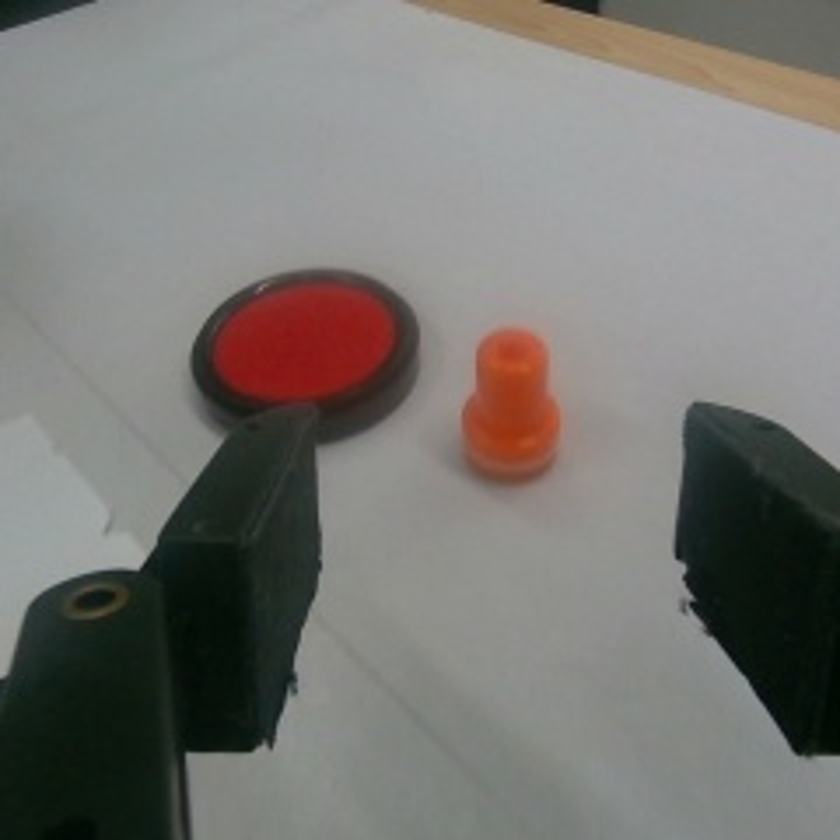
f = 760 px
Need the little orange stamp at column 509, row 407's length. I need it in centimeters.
4.0 cm
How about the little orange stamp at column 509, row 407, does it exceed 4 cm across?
no
